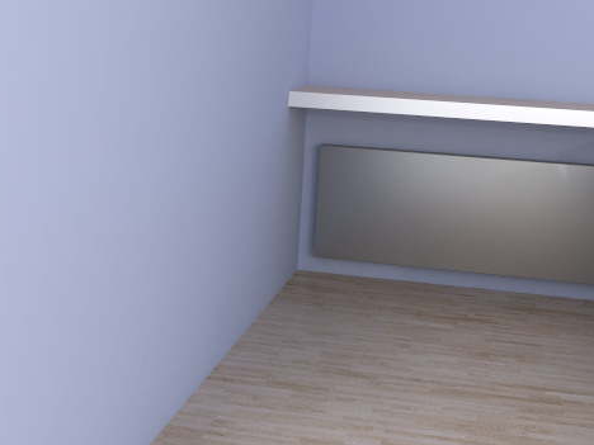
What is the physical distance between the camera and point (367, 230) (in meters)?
4.98

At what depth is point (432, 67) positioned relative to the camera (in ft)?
16.0

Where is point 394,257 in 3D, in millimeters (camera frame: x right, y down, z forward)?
(422, 153, 4980)

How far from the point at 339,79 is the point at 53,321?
2.93m

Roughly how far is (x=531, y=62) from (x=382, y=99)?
2.47ft

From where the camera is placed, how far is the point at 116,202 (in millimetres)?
2548

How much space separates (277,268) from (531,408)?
4.70 feet

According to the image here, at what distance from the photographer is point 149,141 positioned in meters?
2.75

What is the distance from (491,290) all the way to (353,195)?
726 millimetres

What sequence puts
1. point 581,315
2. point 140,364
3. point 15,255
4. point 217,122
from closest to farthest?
point 15,255
point 140,364
point 217,122
point 581,315

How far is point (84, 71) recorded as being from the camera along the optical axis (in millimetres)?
2268

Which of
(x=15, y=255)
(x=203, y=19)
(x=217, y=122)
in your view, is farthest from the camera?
(x=217, y=122)

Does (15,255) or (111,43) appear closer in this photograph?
(15,255)

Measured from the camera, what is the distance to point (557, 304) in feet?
15.8

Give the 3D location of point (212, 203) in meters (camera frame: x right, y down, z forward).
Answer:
(-0.26, -0.06, 3.45)

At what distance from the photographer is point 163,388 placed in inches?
122

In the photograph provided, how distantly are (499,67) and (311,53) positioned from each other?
2.67ft

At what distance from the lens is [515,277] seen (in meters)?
4.98

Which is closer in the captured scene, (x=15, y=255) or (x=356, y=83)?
(x=15, y=255)

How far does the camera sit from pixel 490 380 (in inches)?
147

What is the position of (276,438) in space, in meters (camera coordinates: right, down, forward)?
(-0.06, 0.59, 3.12)

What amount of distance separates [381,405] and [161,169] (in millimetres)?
1070

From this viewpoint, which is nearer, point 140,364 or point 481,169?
point 140,364
